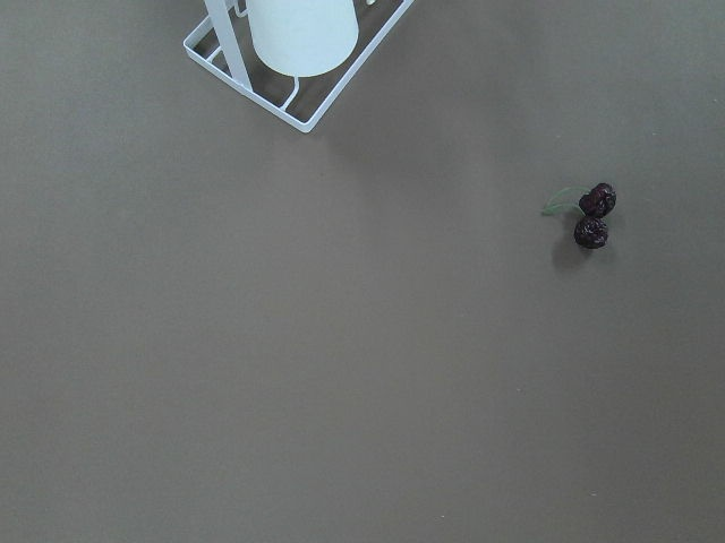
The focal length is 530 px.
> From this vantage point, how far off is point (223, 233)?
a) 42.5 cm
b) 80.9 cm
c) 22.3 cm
a
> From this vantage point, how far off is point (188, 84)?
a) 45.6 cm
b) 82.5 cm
a
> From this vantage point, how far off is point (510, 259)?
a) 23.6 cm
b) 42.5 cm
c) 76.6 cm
b
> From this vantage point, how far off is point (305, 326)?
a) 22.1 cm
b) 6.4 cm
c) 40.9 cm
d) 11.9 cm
c
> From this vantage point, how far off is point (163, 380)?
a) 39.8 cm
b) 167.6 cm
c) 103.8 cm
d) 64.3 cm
a
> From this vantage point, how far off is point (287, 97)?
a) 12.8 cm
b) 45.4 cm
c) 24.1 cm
b
